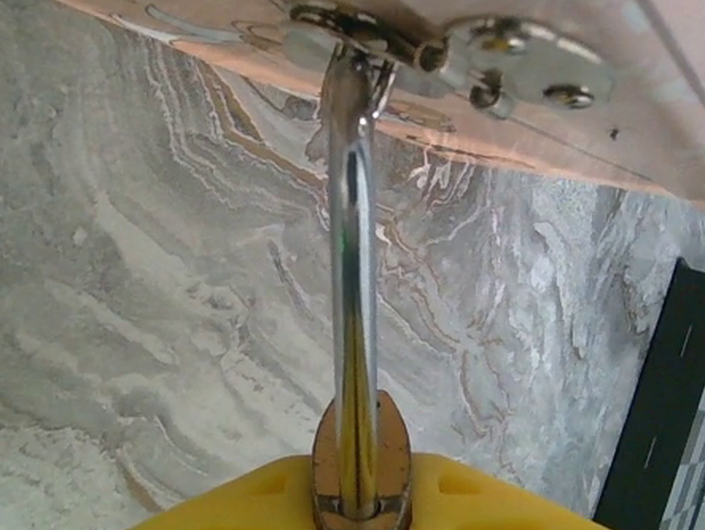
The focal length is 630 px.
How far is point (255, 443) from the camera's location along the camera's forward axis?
15.5 centimetres

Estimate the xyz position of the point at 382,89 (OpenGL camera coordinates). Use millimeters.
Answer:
(3, 20, -70)

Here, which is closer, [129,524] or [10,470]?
[10,470]

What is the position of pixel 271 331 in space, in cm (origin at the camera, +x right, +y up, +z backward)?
(-1.9, -1.6, -14.9)

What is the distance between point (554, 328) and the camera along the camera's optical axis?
0.957 ft

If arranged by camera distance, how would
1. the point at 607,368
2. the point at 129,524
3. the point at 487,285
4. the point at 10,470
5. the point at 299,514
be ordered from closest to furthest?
the point at 299,514 → the point at 10,470 → the point at 129,524 → the point at 487,285 → the point at 607,368

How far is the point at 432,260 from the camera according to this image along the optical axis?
0.642 ft

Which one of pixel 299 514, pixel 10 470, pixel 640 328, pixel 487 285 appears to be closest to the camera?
pixel 299 514

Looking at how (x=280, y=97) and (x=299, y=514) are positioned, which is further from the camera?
(x=280, y=97)

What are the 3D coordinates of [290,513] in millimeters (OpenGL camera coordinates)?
(-7, -29, -73)

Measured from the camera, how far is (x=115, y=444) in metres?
0.123

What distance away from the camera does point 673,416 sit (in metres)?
0.423

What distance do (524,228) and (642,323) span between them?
0.722ft

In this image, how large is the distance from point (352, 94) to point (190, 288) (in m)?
0.074

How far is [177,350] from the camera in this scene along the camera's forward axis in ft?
0.425

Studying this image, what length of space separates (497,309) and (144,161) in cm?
16.2

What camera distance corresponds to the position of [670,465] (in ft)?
1.368

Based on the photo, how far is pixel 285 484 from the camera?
80 mm

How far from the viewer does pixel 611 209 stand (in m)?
0.313

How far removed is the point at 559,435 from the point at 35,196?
304mm

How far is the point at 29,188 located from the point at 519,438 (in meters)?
0.251

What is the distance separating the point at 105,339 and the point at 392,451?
0.065 m

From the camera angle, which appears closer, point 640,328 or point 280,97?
point 280,97
